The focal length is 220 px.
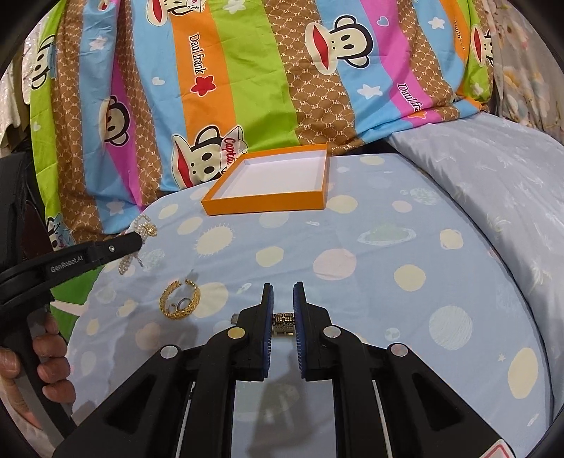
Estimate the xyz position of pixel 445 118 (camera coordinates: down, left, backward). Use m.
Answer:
(-0.328, -0.447, -0.411)

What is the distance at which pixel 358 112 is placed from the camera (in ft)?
1.410

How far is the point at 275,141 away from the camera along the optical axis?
1.591 ft

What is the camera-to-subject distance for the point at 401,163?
0.376 metres

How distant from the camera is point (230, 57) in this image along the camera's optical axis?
1.410 ft

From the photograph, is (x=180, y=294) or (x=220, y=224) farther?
(x=220, y=224)

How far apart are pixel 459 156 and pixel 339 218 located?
0.916 ft

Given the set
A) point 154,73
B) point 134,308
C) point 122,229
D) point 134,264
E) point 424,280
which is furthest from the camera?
point 122,229

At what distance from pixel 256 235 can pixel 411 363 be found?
0.268m

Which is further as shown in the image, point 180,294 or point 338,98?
point 338,98

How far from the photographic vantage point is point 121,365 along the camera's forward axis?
181 millimetres

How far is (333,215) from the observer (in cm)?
30.0

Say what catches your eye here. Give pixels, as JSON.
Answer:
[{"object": "gold leaf bangle", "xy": [183, 303]}, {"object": "pale blue pillow", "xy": [494, 183]}]

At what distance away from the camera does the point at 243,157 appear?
0.500m

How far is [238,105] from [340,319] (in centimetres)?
51.9

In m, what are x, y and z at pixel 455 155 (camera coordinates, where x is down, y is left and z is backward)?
(-0.154, -0.324, -0.292)

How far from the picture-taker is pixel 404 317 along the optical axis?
169 millimetres

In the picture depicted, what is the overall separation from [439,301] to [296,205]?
232 millimetres
